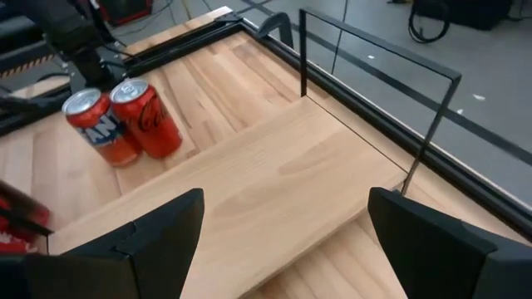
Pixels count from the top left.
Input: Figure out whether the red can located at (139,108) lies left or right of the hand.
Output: Left.
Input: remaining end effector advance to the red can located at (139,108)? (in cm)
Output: Approximately 27.6 cm.
